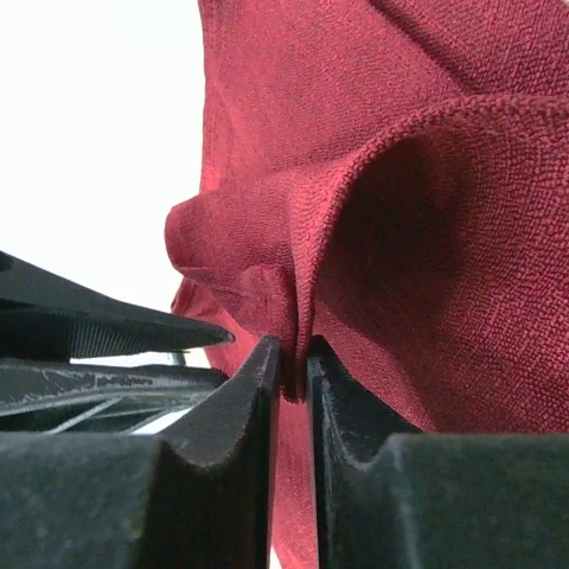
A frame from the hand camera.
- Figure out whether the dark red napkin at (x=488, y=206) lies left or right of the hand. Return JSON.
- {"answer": "right"}
